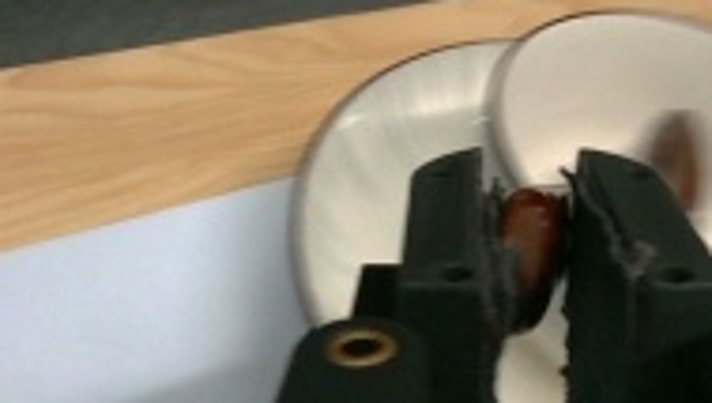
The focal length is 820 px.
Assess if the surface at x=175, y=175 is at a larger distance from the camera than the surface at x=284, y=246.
Yes.
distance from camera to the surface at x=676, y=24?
It's about 21.8 centimetres away.
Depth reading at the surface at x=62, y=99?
Looks like 29.2 centimetres.
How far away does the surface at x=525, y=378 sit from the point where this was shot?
That's 20.2 centimetres.
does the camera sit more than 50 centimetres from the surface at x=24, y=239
No.
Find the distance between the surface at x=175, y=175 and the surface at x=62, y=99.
Close to 5.2 centimetres.
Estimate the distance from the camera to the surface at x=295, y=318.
Roughly 22.0 centimetres from the viewpoint.
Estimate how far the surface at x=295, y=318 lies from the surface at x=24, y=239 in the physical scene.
roughly 8.8 centimetres
